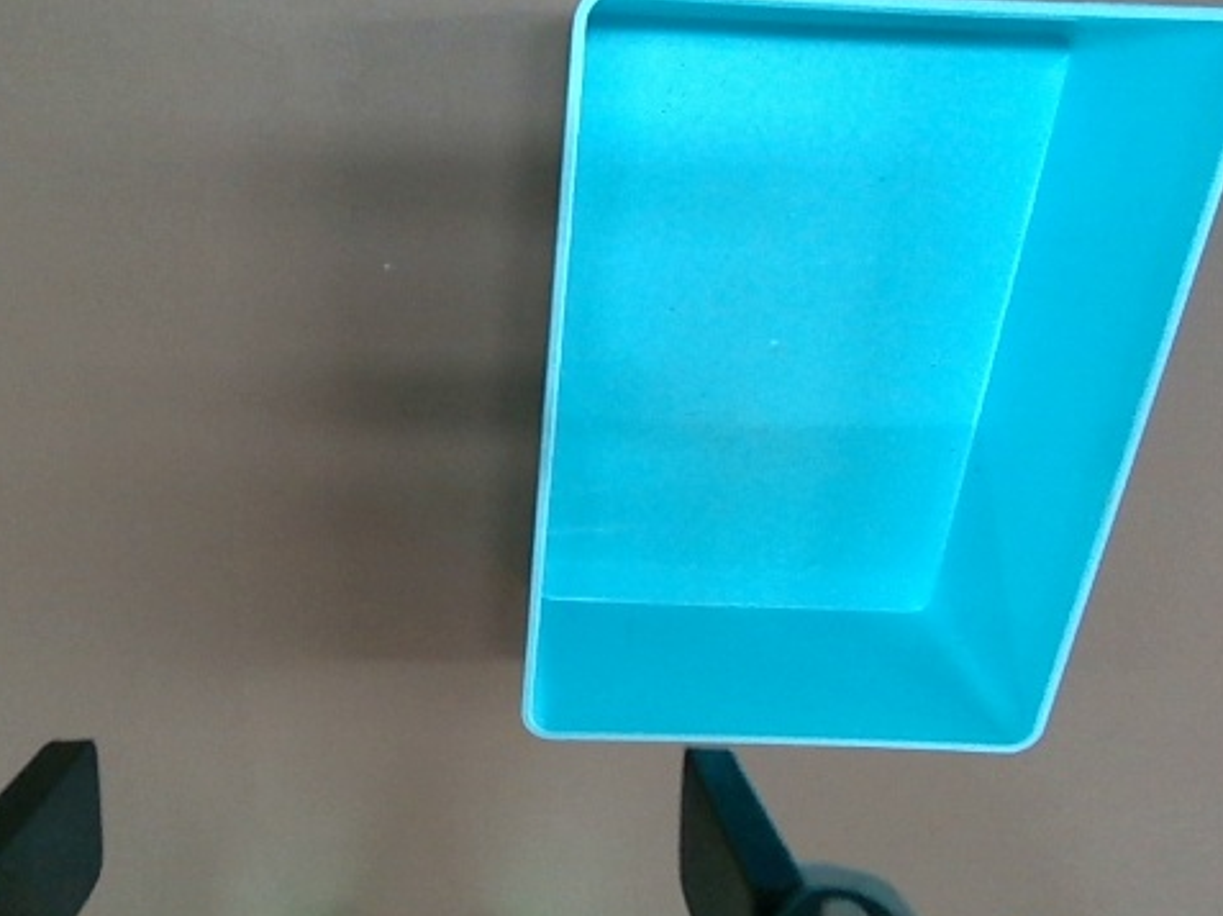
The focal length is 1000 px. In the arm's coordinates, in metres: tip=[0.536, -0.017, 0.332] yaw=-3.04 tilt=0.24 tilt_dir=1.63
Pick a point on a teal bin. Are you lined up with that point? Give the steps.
Teal bin: pixel (883, 239)
Spot straight below the gripper: (441, 292)
Error right in the image ≈ 0.208 m
Error up in the image ≈ 0.023 m
Image right, in the arm's axes = (cos(yaw), sin(yaw)) = (cos(-3.04), sin(-3.04)) = (-0.995, -0.101)
Image up, in the arm's axes = (-sin(yaw), cos(yaw)) = (0.101, -0.995)
Move = error right × image right + error up × image up = 0.208 × (-0.995, -0.101) + 0.023 × (0.101, -0.995) = (-0.205, -0.044) m
New position = tip + move = (0.536, -0.017) + (-0.205, -0.044) = (0.331, -0.061) m
Distance to move = √((-0.205)² + (-0.044)²) = 0.210 m
Lined up (within 0.02 m)? 0.210 ≥ 0.02, so no
